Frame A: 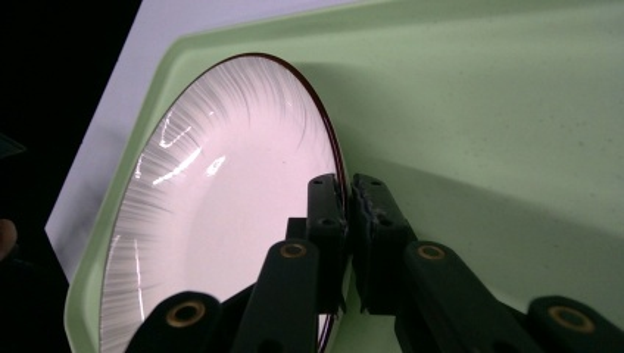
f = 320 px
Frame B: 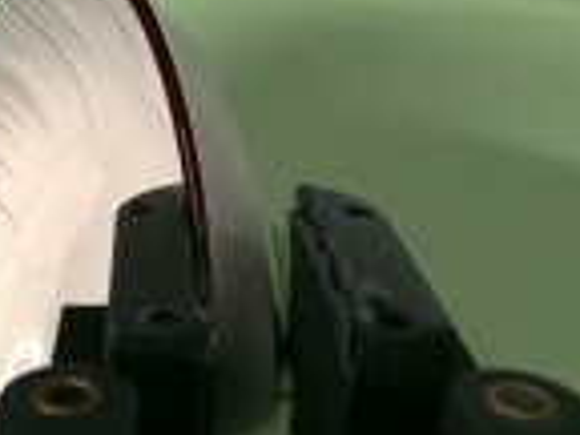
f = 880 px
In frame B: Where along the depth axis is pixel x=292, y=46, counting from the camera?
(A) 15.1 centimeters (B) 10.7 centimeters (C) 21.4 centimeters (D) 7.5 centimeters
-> (C) 21.4 centimeters
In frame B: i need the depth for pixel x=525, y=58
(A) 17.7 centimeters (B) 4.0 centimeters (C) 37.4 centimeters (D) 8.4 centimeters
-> (A) 17.7 centimeters
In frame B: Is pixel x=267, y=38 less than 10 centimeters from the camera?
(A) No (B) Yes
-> (A) No
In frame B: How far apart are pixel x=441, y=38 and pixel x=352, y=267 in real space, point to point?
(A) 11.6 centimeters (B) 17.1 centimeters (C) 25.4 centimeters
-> (A) 11.6 centimeters
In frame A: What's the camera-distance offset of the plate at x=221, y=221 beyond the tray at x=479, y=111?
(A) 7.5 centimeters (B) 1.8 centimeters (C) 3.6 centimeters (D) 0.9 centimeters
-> (A) 7.5 centimeters
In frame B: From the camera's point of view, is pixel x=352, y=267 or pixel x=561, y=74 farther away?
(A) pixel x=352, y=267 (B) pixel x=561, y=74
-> (B) pixel x=561, y=74
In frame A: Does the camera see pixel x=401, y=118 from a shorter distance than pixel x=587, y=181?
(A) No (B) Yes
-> (A) No
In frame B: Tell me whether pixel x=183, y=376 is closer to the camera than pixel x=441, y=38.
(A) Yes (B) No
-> (A) Yes
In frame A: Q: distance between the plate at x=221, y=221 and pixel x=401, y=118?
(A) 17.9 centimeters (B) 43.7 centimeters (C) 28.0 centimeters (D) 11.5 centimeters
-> (D) 11.5 centimeters
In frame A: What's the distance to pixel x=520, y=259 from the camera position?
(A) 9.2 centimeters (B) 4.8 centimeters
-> (A) 9.2 centimeters
